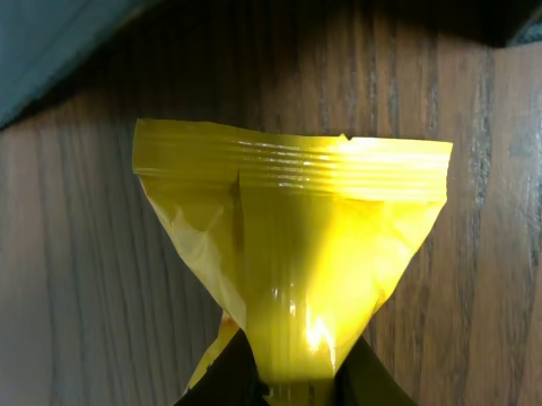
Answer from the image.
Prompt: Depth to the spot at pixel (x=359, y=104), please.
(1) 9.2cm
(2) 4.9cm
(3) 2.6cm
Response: 1

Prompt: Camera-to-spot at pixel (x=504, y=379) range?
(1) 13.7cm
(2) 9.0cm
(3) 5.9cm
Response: 2

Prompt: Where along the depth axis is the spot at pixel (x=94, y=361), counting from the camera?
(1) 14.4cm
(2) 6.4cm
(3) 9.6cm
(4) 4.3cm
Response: 1

